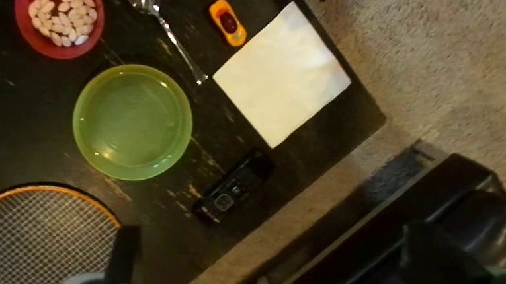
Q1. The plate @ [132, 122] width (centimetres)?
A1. ~19.0 centimetres

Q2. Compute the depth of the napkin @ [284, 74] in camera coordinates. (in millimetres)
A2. ~773 millimetres

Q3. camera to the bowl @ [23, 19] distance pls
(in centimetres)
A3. ~70.1 centimetres

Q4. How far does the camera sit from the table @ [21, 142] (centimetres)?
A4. ~77.3 centimetres

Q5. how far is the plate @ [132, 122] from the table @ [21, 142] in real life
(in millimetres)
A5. ~180 millimetres

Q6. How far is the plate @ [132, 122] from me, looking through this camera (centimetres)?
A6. ~77.9 centimetres

